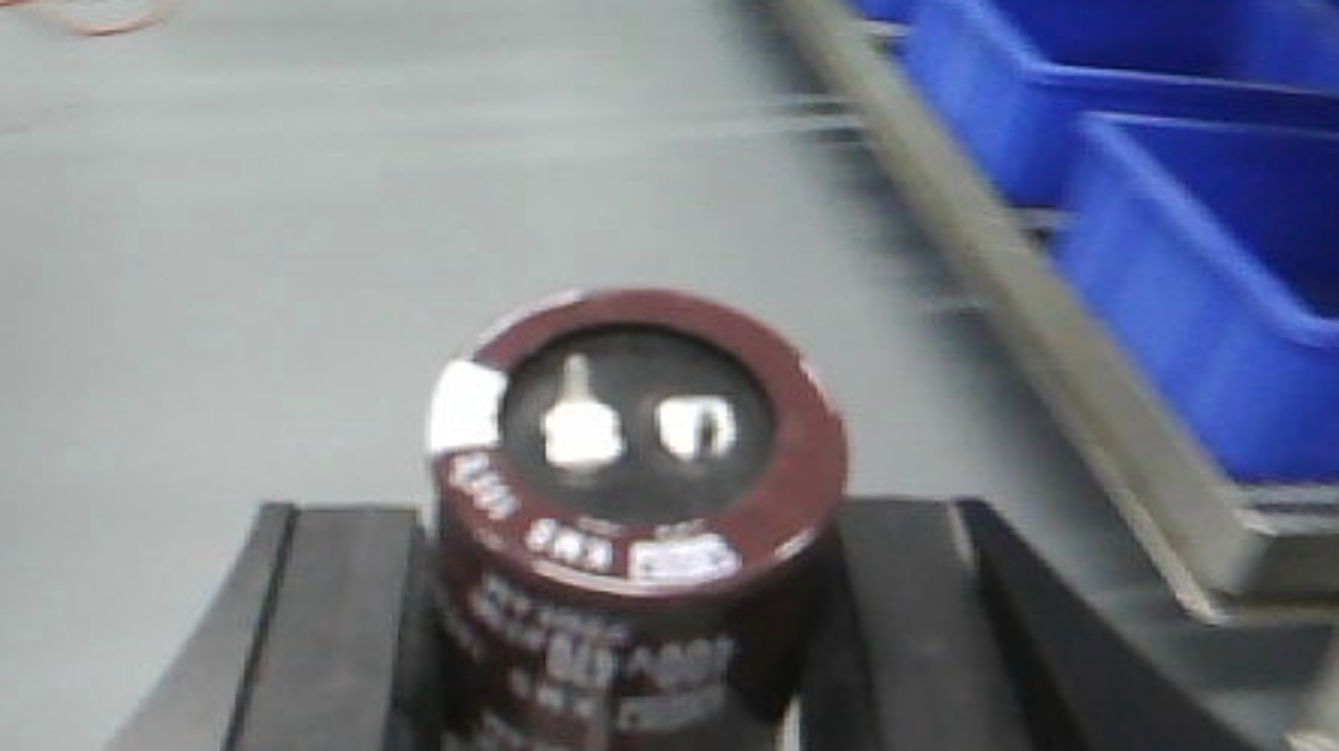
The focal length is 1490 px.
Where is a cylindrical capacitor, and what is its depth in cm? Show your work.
Position in the image: (628, 589)
Edges: (432, 595), (833, 595)
Apparent size = 833 - 432 = 401 px
Real size: about 3.1 cm
Depth = focal length * real size / apparent size = 1490 * 3.1 / 401 = 11.5 cm
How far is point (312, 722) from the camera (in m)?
0.100
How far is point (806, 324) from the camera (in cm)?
189.6
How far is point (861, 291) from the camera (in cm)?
197.3
